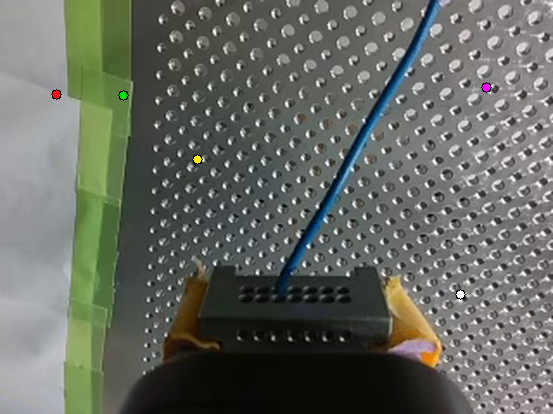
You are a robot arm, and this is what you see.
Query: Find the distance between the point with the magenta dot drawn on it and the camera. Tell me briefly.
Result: Estimated at 36.9 cm.
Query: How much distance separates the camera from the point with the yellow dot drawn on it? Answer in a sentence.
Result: That's 42.8 cm.
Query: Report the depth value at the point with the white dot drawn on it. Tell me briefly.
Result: 45.2 cm, roughly.
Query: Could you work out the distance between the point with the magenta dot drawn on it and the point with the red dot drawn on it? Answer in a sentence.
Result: I get 32.7 cm.
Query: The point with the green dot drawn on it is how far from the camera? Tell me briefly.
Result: Close to 41.2 cm.
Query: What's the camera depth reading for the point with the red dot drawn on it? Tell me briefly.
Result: Looks like 42.1 cm.
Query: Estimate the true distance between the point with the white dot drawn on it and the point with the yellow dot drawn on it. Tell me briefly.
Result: Best guess: 25.5 cm.
